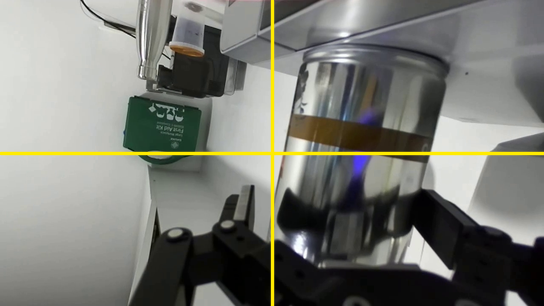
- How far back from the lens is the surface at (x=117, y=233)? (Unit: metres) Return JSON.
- {"estimate_m": 1.626}
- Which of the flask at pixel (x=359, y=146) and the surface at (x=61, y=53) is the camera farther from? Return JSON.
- {"estimate": "surface at (x=61, y=53)"}
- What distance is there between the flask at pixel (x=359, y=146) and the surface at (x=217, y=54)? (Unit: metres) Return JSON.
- {"estimate_m": 1.062}
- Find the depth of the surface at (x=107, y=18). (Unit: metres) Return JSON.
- {"estimate_m": 1.210}
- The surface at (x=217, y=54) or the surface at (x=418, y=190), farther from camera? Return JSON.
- {"estimate": "surface at (x=217, y=54)"}
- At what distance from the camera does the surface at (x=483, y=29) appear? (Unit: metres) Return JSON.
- {"estimate_m": 0.089}
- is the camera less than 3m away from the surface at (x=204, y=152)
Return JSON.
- {"estimate": true}
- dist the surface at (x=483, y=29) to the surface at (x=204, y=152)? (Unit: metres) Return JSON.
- {"estimate_m": 1.654}
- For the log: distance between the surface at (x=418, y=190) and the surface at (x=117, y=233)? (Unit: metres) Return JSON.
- {"estimate_m": 1.798}
